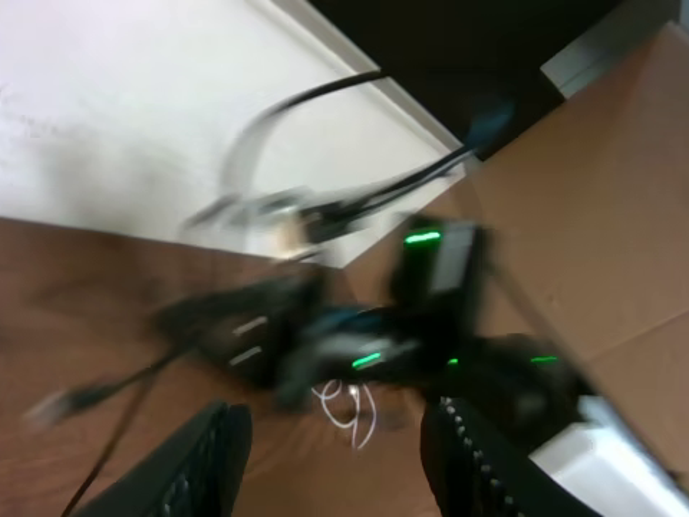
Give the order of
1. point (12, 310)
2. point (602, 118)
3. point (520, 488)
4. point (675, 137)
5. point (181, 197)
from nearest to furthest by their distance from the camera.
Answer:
point (520, 488), point (12, 310), point (181, 197), point (675, 137), point (602, 118)

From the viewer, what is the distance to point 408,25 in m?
0.643

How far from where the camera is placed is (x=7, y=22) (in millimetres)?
349

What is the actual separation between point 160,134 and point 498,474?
0.526m

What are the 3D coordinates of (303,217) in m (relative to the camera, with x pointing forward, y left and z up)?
(0.288, 0.025, 0.025)

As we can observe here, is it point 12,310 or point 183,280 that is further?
point 183,280

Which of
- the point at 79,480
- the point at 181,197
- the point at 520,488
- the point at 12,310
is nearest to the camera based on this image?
the point at 520,488

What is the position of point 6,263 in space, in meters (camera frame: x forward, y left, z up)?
(0.486, 0.360, -0.005)

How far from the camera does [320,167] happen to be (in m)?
0.707

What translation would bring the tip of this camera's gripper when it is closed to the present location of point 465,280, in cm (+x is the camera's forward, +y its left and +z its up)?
(20.9, -8.1, 1.9)

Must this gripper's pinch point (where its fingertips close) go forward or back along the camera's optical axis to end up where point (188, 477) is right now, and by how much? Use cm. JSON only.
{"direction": "back", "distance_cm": 2.5}

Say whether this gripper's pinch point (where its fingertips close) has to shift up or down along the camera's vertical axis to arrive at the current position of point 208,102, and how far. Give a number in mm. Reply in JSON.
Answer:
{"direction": "up", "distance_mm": 203}

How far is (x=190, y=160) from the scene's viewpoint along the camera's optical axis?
1.866 feet

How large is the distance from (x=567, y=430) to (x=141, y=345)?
0.477m

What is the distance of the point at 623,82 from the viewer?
817mm

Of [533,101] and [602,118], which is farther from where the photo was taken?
[533,101]

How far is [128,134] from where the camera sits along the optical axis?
49.1cm

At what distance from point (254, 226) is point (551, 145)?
56.9 centimetres

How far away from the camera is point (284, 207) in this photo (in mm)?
287

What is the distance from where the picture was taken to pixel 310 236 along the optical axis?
0.947 feet

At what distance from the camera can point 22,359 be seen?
0.445 meters

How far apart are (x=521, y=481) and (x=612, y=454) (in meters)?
0.249

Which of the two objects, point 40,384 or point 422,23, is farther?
point 422,23

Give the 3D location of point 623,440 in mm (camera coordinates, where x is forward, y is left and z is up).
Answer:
(279, -167, -109)

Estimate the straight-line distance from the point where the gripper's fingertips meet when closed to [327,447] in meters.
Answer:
0.678

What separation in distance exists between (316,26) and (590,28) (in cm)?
60.4

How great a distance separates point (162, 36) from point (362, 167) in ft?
1.306
